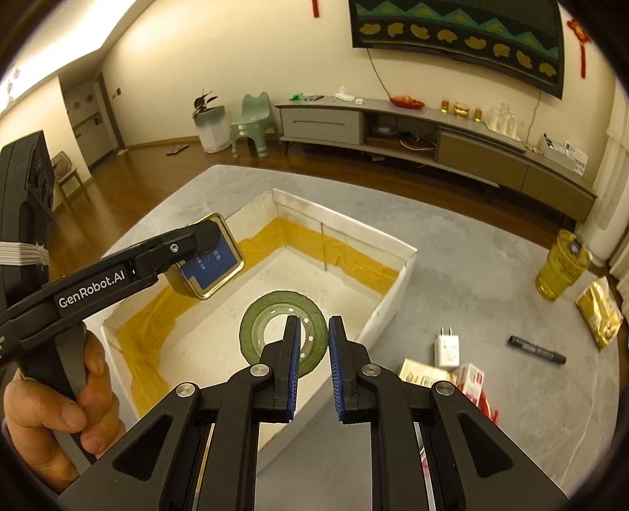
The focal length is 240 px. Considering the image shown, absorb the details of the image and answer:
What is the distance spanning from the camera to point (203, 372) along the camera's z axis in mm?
282

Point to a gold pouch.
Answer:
(600, 311)

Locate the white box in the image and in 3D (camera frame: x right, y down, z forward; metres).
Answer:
(393, 291), at (0.075, 0.029, 0.212)

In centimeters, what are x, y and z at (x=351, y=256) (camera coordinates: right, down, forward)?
(5.2, -0.5, 31.3)

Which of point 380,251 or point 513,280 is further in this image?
point 513,280

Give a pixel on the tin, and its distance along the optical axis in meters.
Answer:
[208, 256], 0.150 meters

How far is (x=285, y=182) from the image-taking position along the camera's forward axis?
1.976 ft

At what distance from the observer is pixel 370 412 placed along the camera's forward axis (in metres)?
0.064

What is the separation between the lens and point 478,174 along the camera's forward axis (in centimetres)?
111.4

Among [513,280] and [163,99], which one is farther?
[163,99]

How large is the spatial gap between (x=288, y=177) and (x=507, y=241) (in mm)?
559

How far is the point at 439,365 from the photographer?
243 millimetres

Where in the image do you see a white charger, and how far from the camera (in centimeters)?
(446,348), 25.4 centimeters

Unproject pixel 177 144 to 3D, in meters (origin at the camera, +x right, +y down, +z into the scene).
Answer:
(-1.876, -1.629, 2.745)

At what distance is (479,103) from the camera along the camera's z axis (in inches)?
41.28

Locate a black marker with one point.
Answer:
(537,349)

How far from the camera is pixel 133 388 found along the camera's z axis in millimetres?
168

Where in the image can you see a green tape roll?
(283, 330)

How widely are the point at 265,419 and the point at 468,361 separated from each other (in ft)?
1.003

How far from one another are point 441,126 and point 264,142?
134.8cm

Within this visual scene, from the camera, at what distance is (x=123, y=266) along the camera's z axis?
8.2cm

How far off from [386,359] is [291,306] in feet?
0.673

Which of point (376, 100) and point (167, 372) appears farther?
point (376, 100)
